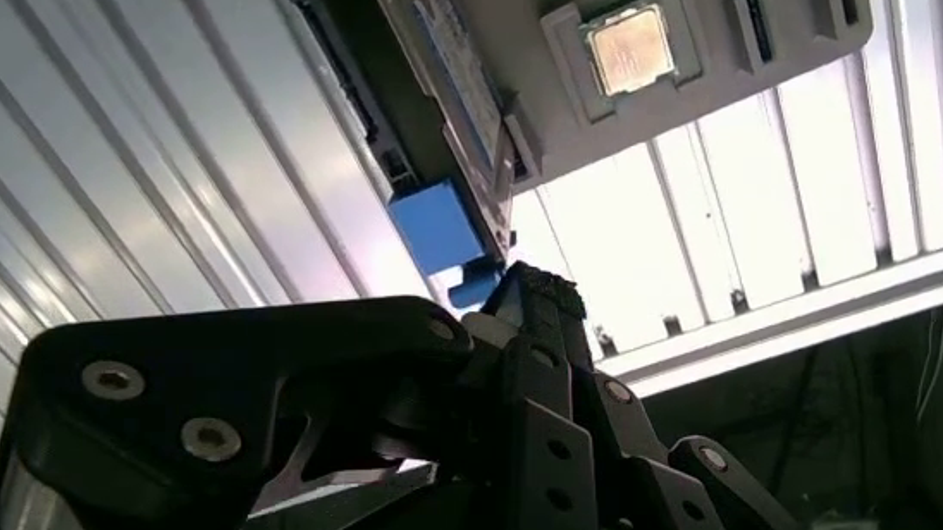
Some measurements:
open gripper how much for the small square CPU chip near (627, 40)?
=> 3.3cm
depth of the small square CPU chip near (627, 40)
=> 30.5cm from the camera.
